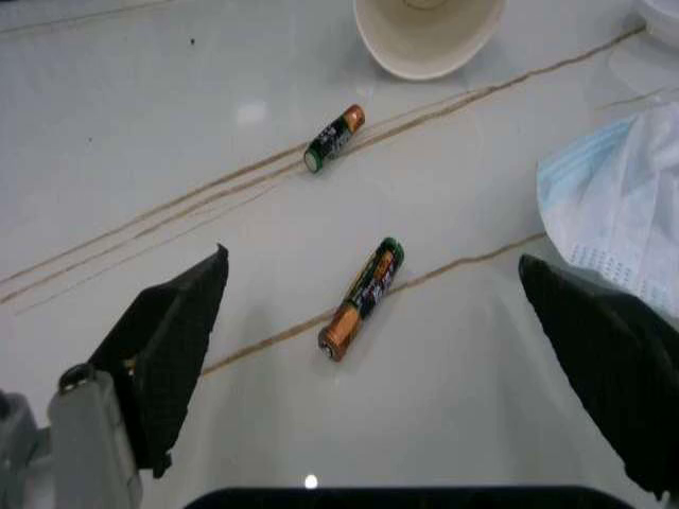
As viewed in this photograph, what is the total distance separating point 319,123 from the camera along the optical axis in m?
0.214

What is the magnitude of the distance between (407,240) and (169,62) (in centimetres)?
24.9

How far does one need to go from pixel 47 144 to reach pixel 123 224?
0.108 metres

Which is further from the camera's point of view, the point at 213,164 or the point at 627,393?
the point at 213,164

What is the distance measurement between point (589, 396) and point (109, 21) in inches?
18.27

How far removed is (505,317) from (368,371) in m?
0.054

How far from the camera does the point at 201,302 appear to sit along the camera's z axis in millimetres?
99

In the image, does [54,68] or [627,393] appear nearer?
[627,393]

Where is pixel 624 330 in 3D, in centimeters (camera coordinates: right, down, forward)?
(6.7, 1.3, 7.9)

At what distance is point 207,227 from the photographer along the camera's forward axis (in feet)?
0.558

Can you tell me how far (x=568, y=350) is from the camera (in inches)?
3.82

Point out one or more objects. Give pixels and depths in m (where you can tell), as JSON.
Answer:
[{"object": "battery", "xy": [361, 298], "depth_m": 0.131}, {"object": "paper cup", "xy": [430, 32], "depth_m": 0.228}, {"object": "pale blue face mask", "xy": [609, 217]}]

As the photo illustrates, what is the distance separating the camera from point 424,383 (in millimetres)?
117

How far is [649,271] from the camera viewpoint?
12.3cm

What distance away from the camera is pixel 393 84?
9.19 inches

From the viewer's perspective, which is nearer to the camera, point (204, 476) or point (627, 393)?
point (627, 393)

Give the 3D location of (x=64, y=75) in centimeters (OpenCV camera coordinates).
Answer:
(-23.4, -11.7, 29.1)

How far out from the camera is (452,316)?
5.14 inches
